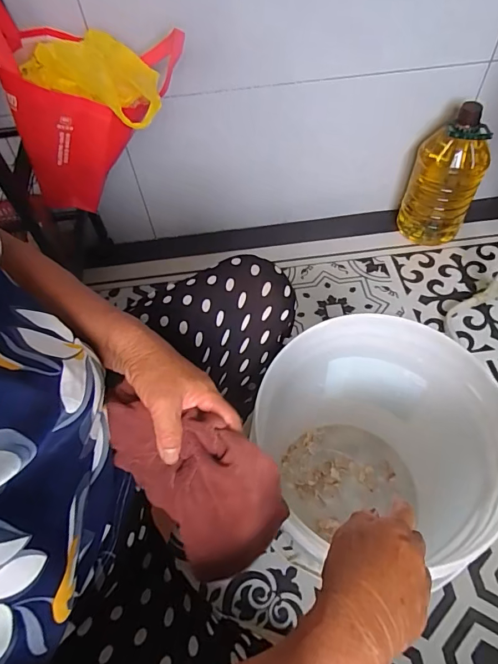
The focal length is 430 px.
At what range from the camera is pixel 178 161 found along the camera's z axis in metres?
1.02

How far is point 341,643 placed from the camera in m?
0.28

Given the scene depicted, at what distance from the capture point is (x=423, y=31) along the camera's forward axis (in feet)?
2.63

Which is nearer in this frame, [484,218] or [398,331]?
[398,331]

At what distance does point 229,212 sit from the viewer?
116.2 centimetres

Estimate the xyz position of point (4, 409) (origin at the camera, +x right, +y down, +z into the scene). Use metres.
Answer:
(-0.151, 0.047, 0.269)

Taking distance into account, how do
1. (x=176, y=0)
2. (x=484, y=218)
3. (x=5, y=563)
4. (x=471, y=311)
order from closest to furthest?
(x=5, y=563) < (x=176, y=0) < (x=471, y=311) < (x=484, y=218)

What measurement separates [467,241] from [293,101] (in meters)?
0.58

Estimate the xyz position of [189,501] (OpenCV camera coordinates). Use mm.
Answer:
(-51, 146, 388)

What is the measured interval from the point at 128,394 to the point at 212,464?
11.9 cm

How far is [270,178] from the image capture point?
109.7 centimetres

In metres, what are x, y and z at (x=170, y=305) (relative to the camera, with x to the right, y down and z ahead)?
(-0.100, -0.035, 0.546)

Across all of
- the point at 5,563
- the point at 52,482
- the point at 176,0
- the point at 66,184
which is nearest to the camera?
the point at 5,563

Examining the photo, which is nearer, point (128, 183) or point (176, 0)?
point (176, 0)

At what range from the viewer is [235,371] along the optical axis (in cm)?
56.4

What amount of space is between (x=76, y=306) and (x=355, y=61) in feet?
2.65

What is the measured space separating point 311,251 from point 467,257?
1.319 ft

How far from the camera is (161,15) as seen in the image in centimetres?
83.7

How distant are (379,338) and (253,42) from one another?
2.233 ft

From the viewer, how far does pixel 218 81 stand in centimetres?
86.5

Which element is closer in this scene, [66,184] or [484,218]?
[66,184]

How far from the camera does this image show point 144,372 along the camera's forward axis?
0.39 meters

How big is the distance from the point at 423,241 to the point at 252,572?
0.86 m
